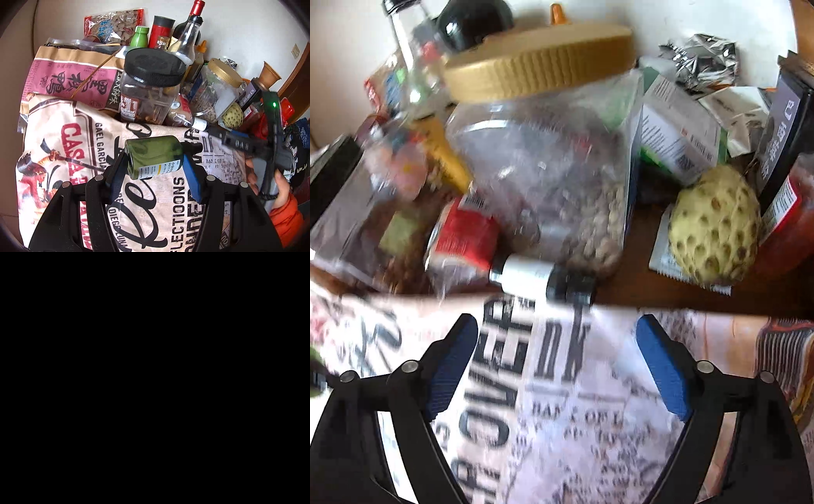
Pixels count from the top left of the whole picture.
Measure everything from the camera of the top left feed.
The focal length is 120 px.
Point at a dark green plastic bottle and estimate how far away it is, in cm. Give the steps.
Pixel: (153, 157)
Endpoints: (128, 159), (183, 154)
Apparent size = sqrt((183 - 128)^2 + (159 - 154)^2) = 55 px
Real size: about 5.2 cm
Distance = focal length * real size / apparent size = 120 * 5.2 / 55 = 11.3 cm
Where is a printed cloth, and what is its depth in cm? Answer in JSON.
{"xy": [77, 155], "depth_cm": 17.4}
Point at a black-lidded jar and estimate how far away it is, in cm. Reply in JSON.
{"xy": [151, 87], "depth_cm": 14.7}
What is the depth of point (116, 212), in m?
0.15
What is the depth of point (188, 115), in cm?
24.6
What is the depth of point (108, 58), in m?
0.18
